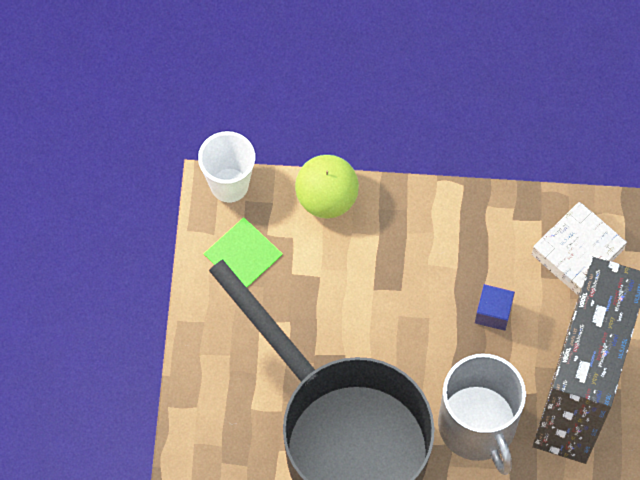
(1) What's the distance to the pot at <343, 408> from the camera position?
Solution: 2.32 m
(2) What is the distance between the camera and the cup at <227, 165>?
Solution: 2.44 m
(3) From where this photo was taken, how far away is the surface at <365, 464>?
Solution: 2.30 m
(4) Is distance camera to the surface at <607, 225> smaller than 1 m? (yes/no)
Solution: no
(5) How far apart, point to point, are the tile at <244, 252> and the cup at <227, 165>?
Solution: 0.11 m
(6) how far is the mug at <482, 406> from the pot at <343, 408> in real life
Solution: 0.16 m
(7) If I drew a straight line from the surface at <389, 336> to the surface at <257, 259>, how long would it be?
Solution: 0.19 m
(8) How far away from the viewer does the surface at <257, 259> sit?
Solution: 2.40 m
